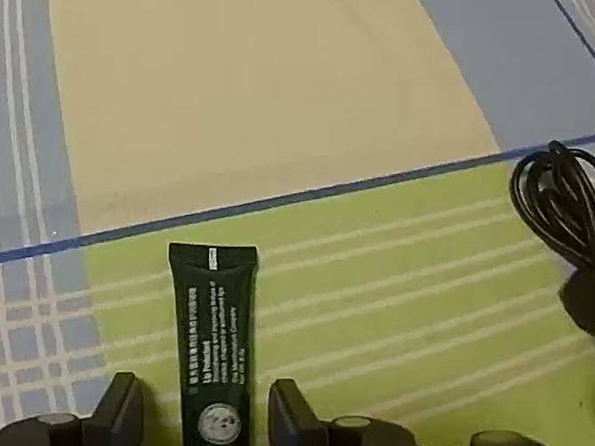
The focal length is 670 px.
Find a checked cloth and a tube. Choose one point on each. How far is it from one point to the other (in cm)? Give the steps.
Checked cloth: pixel (221, 22), depth ≈ 23.6 cm
Tube: pixel (213, 378), depth ≈ 16.7 cm
Offset across the image ≈ 11.5 cm
Depth offset = 23.6 − 16.7 = 6.9 cm
Total distance = √(offset across the image² + depth offset²) = √(11.5² + 6.9²) = 13.4 cm
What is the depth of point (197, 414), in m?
0.16
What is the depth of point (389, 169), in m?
0.21
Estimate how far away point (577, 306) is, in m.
0.18
